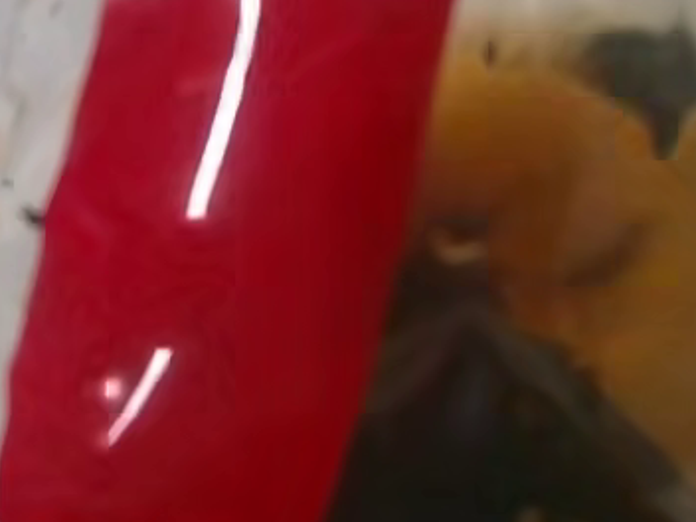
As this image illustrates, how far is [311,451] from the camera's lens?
134mm

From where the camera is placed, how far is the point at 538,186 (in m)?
0.180

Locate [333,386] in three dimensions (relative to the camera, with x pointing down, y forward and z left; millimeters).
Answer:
(23, 142, 3)

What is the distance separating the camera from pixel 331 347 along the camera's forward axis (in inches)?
5.76

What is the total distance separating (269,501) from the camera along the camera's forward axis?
0.420 feet

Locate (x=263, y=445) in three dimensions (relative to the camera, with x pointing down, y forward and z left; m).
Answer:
(0.032, 0.133, 0.015)

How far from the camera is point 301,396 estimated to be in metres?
0.140

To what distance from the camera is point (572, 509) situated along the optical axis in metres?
0.124

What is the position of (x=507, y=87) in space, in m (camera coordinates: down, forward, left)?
(-0.042, 0.193, -0.037)

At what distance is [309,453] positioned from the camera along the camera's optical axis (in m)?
0.134

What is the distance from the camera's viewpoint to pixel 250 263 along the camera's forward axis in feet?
0.504

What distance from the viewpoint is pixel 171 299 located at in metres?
0.147
